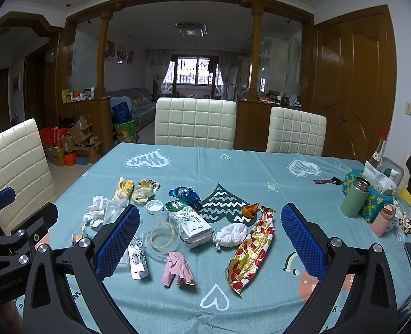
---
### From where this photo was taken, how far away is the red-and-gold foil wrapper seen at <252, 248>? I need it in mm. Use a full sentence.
The camera sees the red-and-gold foil wrapper seen at <252, 248> at a depth of 287 mm.

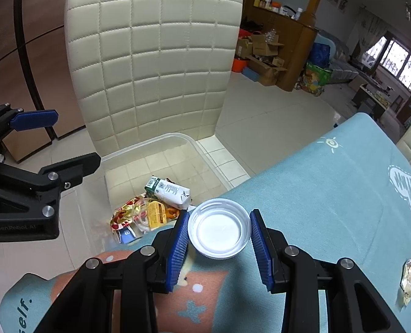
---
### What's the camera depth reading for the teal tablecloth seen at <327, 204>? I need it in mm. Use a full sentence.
Relative to the camera, the teal tablecloth seen at <327, 204> sits at a depth of 172 mm.

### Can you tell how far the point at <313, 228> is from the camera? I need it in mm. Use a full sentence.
The point at <313, 228> is at a depth of 154 mm.

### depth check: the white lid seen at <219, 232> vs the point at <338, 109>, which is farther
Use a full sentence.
Between the white lid seen at <219, 232> and the point at <338, 109>, the greater distance from the camera belongs to the point at <338, 109>.

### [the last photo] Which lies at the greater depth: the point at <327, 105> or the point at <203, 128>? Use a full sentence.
Of the two, the point at <327, 105> and the point at <203, 128>, the farther is the point at <327, 105>.

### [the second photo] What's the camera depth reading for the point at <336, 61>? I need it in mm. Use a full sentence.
In camera coordinates, the point at <336, 61> has a depth of 2671 mm.

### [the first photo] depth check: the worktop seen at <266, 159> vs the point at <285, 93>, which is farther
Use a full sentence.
Between the worktop seen at <266, 159> and the point at <285, 93>, the more distant from the lens is the point at <285, 93>.

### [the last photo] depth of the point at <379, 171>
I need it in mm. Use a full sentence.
The distance between the lens and the point at <379, 171> is 224 mm.

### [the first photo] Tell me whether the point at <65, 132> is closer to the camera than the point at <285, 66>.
Yep

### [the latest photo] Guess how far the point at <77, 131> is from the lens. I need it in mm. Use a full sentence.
The depth at the point at <77, 131> is 1204 mm.

